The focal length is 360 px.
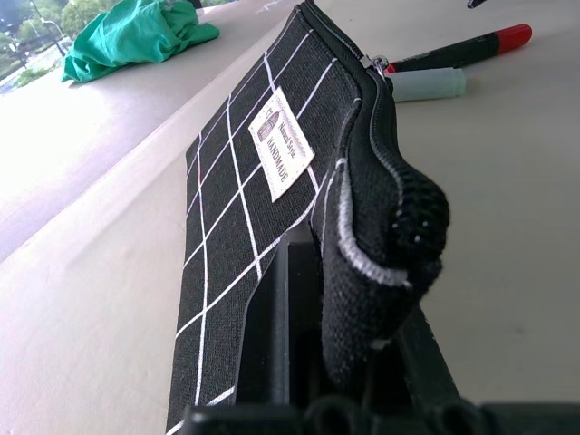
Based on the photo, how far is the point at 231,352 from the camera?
0.12 metres

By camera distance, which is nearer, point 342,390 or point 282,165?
point 342,390

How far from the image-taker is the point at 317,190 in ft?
0.39

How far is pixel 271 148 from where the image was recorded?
15.9 cm

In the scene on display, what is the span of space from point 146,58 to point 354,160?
0.49 meters

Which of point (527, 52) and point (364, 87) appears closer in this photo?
point (364, 87)

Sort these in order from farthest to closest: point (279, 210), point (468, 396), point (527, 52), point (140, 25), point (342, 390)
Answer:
point (140, 25) → point (527, 52) → point (279, 210) → point (468, 396) → point (342, 390)

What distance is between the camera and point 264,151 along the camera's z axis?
164 millimetres

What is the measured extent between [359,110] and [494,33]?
228 millimetres

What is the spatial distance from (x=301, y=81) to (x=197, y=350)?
0.388ft

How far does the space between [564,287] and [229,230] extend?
131 mm

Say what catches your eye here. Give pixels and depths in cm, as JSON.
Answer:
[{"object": "pouch", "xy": [254, 171], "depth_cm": 16.6}]

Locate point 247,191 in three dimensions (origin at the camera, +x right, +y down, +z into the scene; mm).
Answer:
(-20, -12, 164)

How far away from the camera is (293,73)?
0.16m

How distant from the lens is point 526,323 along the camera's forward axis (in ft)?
0.38

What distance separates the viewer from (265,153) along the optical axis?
16.2 centimetres

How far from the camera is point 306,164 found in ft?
0.43

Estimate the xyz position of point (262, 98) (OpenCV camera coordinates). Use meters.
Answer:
(-0.015, -0.062, 0.185)
